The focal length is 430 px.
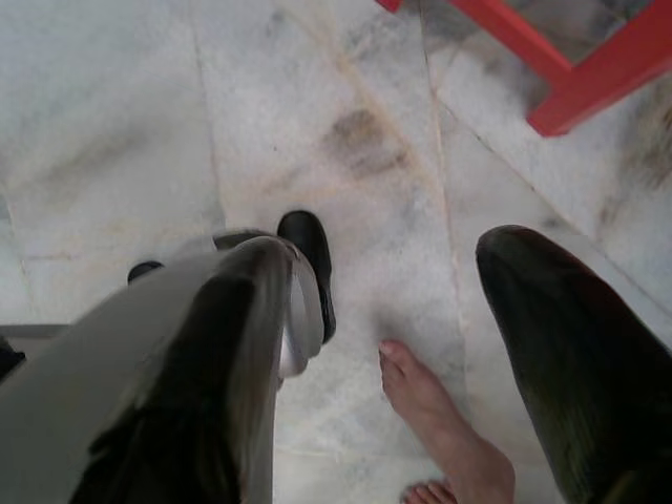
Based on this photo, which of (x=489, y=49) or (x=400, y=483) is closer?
(x=489, y=49)

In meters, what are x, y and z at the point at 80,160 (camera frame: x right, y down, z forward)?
(-0.370, -0.129, 0.611)

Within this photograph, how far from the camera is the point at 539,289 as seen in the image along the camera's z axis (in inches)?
2.94

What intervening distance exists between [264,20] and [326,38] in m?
0.089

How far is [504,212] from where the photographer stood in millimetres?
591

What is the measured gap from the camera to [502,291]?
0.090 metres

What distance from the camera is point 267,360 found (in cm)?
9.3

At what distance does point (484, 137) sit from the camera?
0.581 metres

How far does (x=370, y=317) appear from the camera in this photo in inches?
24.42

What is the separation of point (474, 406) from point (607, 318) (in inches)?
24.77

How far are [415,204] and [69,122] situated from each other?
0.507m

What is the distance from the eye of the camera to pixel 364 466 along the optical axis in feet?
2.144

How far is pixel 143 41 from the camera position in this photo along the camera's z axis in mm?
585

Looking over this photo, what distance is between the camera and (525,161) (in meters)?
0.581

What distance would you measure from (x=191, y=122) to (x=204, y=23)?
13.4 cm

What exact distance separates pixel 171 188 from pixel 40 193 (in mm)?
196

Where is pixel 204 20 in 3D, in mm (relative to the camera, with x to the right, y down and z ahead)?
(-181, -315, 579)

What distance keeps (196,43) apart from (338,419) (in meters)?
0.582

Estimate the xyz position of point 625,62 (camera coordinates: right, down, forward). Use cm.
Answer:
(24.1, -15.6, 35.2)

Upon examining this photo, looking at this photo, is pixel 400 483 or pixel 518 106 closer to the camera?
pixel 518 106
